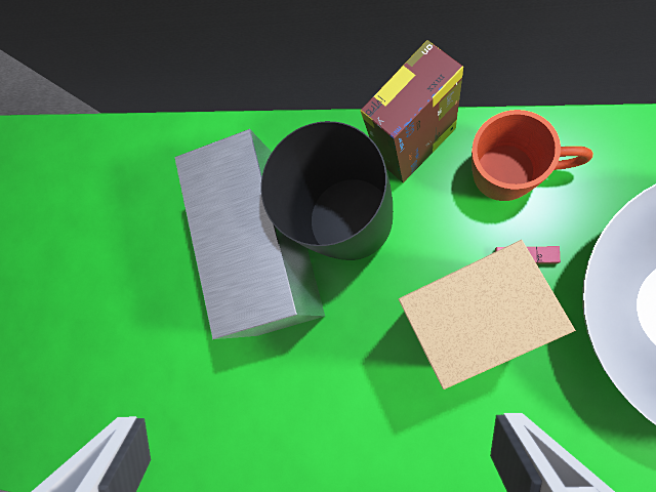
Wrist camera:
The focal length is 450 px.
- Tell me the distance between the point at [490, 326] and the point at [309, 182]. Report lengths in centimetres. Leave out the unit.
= 26.3
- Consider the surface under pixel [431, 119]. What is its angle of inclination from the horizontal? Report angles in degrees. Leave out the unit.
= 90
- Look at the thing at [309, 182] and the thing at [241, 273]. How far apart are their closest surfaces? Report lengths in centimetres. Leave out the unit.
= 0.4
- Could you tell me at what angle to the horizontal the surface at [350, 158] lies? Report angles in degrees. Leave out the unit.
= 87
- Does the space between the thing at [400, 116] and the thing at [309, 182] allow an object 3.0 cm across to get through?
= No.
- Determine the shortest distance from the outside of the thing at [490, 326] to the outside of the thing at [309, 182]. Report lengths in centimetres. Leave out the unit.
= 6.5
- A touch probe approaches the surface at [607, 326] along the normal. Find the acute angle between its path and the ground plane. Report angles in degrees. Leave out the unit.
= 49
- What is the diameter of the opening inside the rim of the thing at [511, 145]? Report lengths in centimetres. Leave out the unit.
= 7.2
